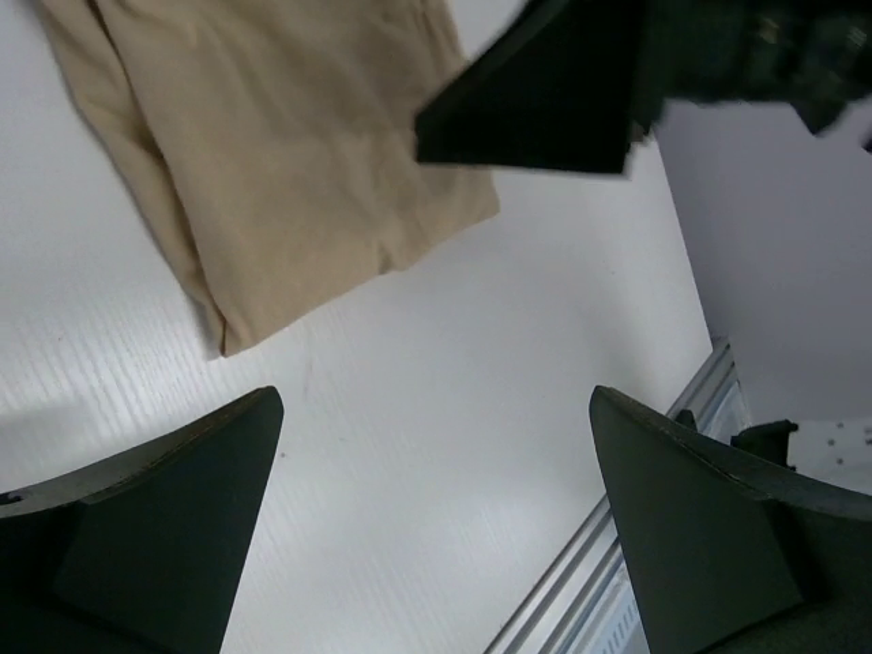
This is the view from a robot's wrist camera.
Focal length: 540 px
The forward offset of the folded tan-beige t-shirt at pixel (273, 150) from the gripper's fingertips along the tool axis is 0.17 metres.
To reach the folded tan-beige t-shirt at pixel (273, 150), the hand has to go left.
